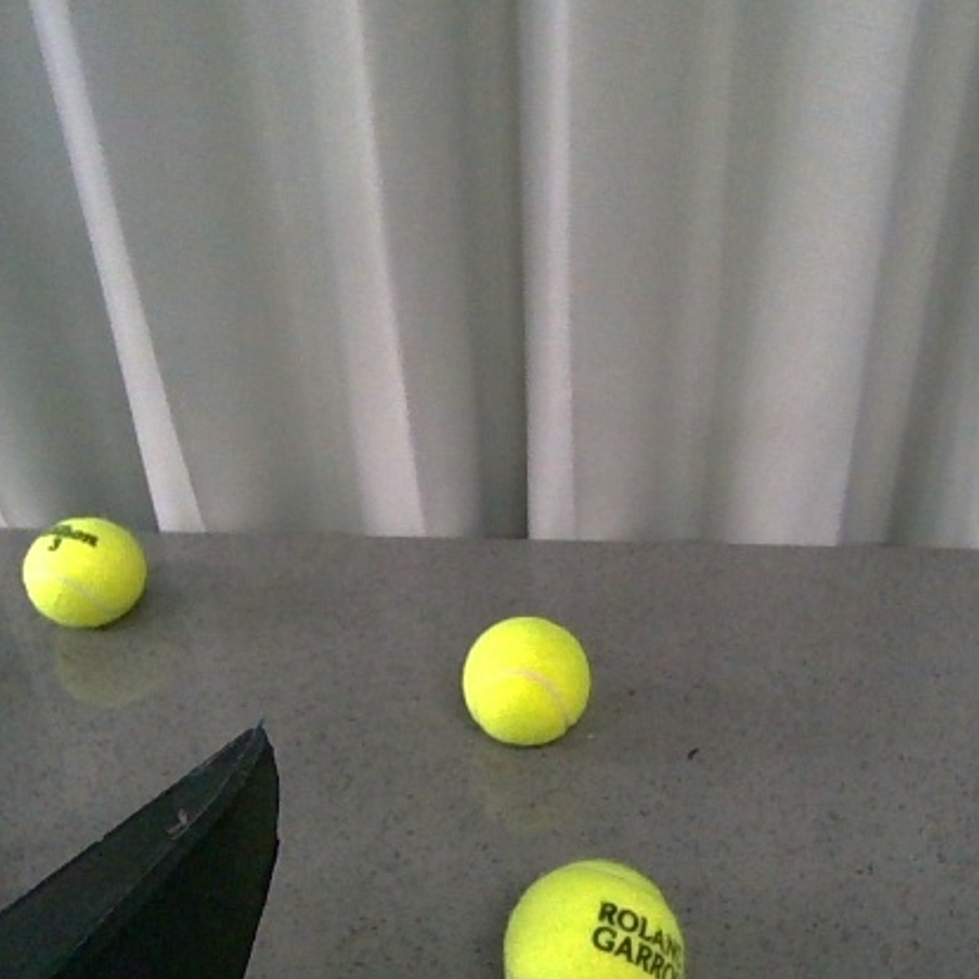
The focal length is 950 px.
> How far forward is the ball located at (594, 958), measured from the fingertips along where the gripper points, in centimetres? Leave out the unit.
13.8
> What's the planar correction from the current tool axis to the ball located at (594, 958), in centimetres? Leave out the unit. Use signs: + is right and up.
(-0.3, -22.0)
